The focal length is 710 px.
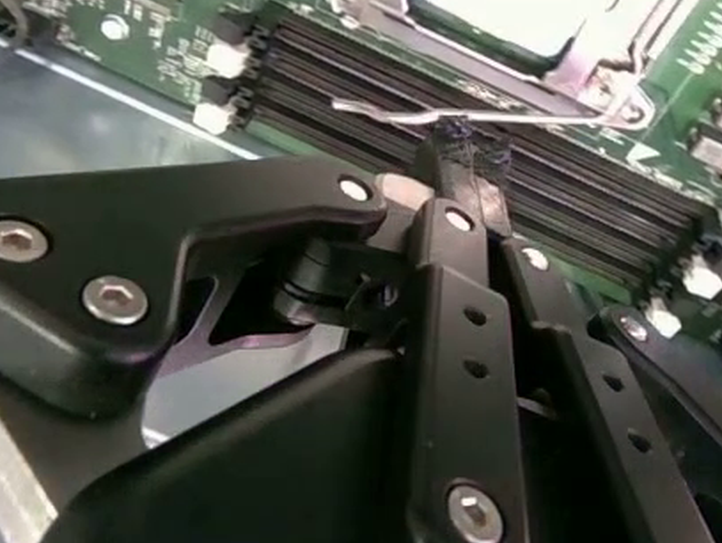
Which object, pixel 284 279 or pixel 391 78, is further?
pixel 391 78

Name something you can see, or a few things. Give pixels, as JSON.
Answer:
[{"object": "thin wire locking lever", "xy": [368, 112]}]

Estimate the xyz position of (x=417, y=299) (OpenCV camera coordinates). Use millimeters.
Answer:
(8, 4, 95)

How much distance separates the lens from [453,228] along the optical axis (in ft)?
0.380

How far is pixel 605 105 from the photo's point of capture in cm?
18.1

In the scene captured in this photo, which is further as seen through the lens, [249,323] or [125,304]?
[249,323]

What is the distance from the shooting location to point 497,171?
151 millimetres

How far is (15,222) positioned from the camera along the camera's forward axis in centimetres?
7.6

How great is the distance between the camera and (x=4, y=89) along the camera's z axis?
0.206 m

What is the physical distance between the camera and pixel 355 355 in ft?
0.289

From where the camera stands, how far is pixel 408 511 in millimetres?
62

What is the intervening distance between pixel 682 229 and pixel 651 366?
0.106 m

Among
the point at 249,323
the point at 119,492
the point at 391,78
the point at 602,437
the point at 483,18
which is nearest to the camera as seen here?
the point at 119,492

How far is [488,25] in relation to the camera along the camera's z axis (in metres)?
0.170

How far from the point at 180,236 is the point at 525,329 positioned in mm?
52

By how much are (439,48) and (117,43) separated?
10.1 centimetres

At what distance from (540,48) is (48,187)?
5.06 inches

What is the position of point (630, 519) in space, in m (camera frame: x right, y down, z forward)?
(0.027, 0.025, 0.071)
